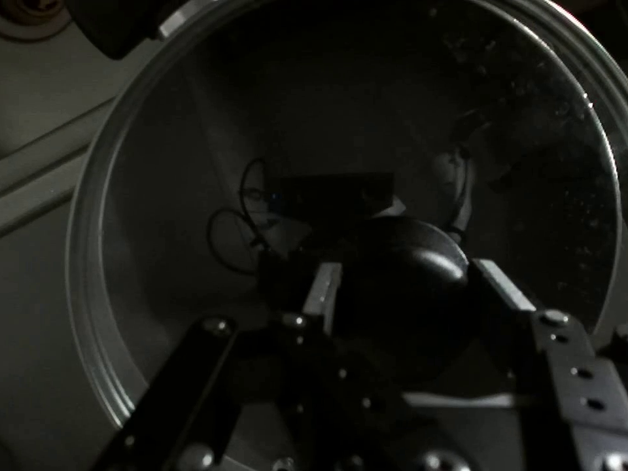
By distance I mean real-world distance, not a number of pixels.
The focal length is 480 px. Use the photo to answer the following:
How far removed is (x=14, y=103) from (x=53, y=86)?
43 millimetres

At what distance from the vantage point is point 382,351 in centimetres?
15.5

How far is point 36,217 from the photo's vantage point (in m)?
0.333

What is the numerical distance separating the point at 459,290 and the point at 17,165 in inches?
12.19

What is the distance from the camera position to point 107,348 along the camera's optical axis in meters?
0.210

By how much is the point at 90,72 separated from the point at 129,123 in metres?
0.349

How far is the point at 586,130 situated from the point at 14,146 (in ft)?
1.697

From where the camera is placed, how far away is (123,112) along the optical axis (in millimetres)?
199

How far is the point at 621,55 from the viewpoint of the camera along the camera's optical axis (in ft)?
2.172

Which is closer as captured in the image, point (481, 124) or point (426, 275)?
point (426, 275)

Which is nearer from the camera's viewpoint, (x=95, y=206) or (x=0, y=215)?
(x=95, y=206)

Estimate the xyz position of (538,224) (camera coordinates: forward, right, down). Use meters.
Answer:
(0.205, 0.096, -0.005)

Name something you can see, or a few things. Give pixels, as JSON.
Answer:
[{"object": "clear glass lid", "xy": [351, 131]}]

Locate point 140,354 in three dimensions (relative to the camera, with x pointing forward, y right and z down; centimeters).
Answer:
(21.5, -7.8, 5.3)

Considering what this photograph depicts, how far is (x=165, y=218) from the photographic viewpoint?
0.689ft

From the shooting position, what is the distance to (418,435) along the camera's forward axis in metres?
0.077

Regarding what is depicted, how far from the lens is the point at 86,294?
0.206 meters

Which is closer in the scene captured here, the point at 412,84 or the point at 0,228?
the point at 412,84
